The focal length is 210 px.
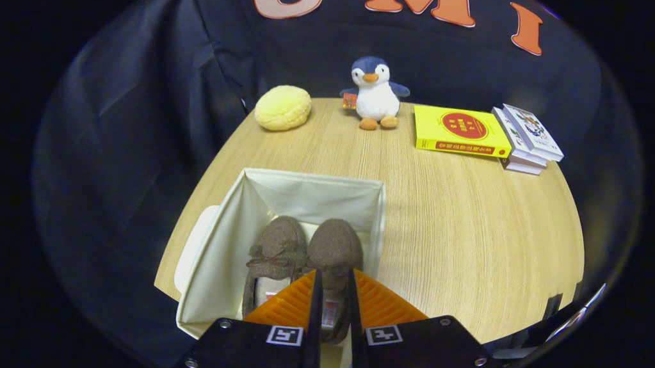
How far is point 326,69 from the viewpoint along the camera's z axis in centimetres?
68.5

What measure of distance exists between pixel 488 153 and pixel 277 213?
52.1cm

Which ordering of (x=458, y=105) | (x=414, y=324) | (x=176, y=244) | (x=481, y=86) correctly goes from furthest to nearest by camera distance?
(x=458, y=105)
(x=481, y=86)
(x=176, y=244)
(x=414, y=324)

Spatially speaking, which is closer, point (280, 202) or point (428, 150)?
point (280, 202)

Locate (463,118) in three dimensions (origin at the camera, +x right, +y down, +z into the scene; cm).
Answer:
(38.2, -21.8, 47.8)

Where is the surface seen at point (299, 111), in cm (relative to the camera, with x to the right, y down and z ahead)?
(-7.6, -22.3, 52.5)

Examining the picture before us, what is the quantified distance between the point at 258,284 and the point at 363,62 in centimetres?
57.2

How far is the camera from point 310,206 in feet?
0.995

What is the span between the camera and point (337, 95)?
0.778 metres

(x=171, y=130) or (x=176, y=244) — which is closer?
(x=176, y=244)

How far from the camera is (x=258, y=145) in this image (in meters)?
0.558

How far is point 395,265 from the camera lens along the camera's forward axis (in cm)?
32.1

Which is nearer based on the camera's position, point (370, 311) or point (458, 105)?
point (370, 311)

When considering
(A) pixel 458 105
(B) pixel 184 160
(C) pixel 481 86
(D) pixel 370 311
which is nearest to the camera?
(D) pixel 370 311

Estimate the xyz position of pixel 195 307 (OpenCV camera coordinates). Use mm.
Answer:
(-175, 183, 186)

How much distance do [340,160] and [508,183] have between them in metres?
0.447

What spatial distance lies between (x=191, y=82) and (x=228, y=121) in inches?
11.99

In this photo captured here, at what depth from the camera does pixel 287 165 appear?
497mm

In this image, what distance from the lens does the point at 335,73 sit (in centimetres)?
69.2

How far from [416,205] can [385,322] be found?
1.154 ft

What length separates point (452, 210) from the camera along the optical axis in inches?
14.63

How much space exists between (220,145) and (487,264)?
1126 millimetres

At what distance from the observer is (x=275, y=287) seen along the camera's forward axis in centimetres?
25.4
